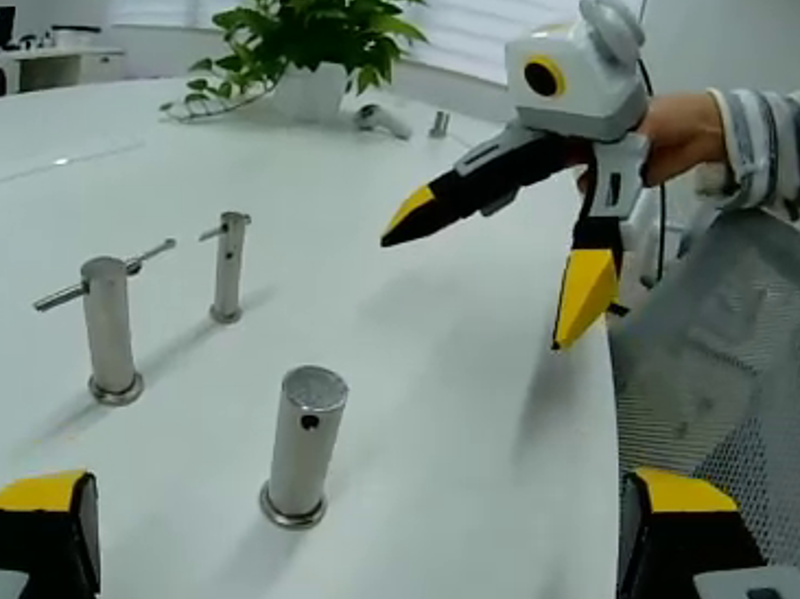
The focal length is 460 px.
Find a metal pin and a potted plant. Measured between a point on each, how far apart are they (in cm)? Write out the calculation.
Metal pin: pixel (313, 390), depth ≈ 13.3 cm
Potted plant: pixel (313, 33), depth ≈ 74.5 cm
Difference in the image plane ≈ 47.4 cm
Depth difference = 74.5 − 13.3 = 61.2 cm
Total distance = √(difference in the image plane² + depth difference²) = √(47.4² + 61.2²) = 77.4 cm
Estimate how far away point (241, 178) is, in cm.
49.2
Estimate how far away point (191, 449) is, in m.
0.18
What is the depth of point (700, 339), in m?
0.25
